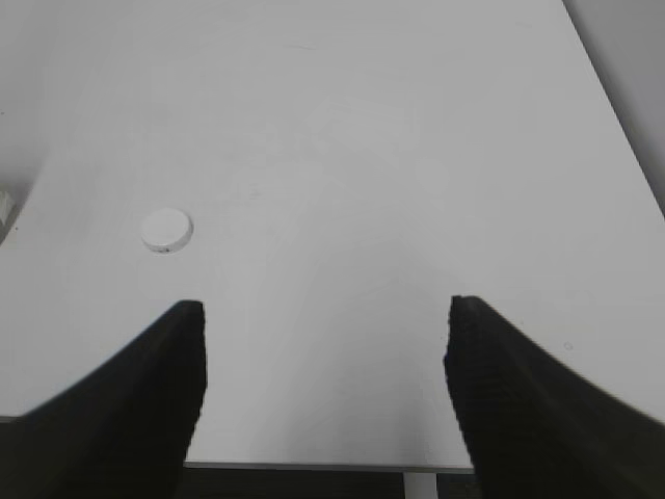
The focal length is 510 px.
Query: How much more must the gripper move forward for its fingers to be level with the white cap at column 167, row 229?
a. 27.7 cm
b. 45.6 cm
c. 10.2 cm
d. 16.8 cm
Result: a
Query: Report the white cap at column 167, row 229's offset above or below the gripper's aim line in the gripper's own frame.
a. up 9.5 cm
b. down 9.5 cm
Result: b
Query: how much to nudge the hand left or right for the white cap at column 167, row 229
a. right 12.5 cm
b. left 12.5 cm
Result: b
